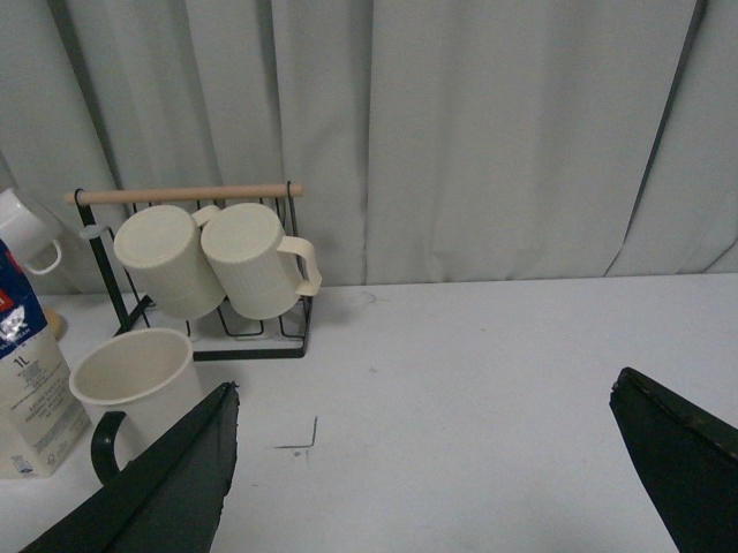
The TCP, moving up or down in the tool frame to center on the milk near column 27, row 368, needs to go 16.8 centimeters down.
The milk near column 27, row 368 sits 38.0 centimeters from the gripper's fingertips.
